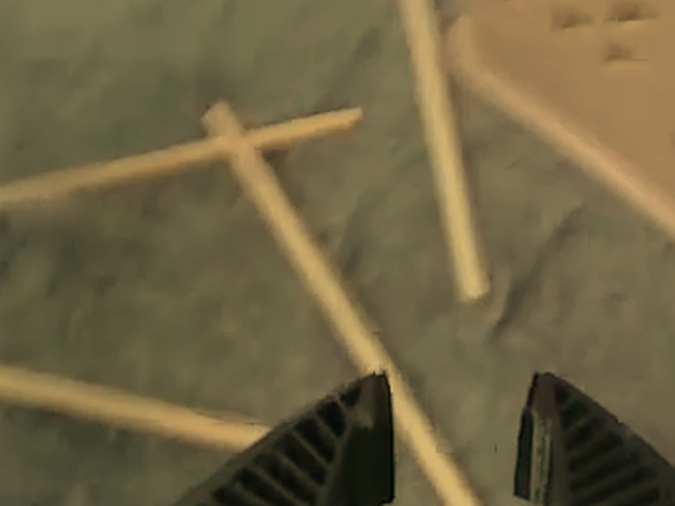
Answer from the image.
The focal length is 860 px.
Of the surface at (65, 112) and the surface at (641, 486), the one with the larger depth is the surface at (65, 112).
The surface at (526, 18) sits 0.213 meters from the camera.
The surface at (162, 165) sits 0.248 meters from the camera.
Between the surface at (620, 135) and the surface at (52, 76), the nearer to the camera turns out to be the surface at (620, 135).
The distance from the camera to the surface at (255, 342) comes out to 0.225 meters.
